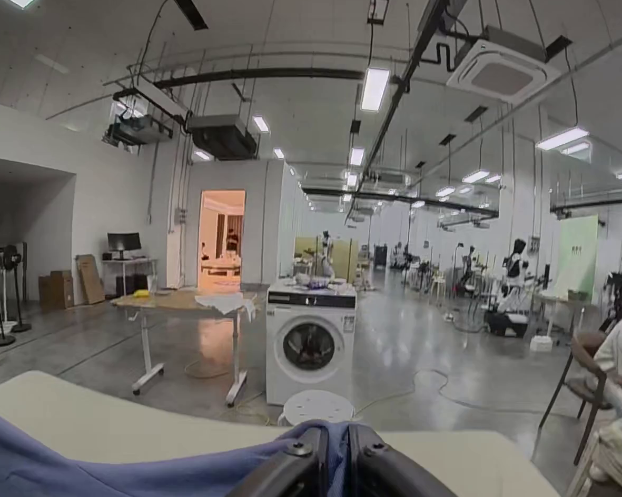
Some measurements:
nearer the camera, the spot at x=99, y=202 or the spot at x=383, y=429: The spot at x=383, y=429.
depth to the spot at x=381, y=283: 7.55 meters.
more remote of the spot at x=469, y=462 and the spot at x=97, y=206: The spot at x=97, y=206.
the spot at x=99, y=202 distance from the spot at x=97, y=206: 0.10 meters.
the spot at x=432, y=105 distance to camera: 7.00 meters.
the spot at x=243, y=239 observed depth: 6.93 meters.
